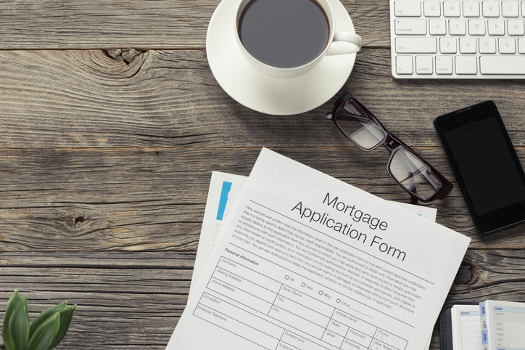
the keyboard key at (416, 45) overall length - 40 millimetres
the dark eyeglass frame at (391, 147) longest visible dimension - 138 millimetres
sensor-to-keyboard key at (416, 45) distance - 540 millimetres
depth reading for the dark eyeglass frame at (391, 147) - 536 millimetres
